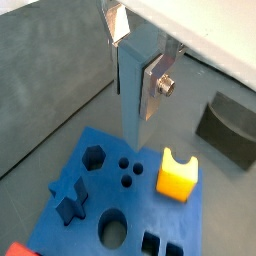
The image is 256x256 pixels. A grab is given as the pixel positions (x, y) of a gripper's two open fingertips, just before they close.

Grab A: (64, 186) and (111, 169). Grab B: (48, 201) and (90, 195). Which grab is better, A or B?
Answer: B

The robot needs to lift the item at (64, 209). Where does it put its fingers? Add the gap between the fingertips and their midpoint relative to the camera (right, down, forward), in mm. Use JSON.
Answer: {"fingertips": [[49, 216], [89, 178]], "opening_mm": 65, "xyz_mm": [-78, 73, 224]}

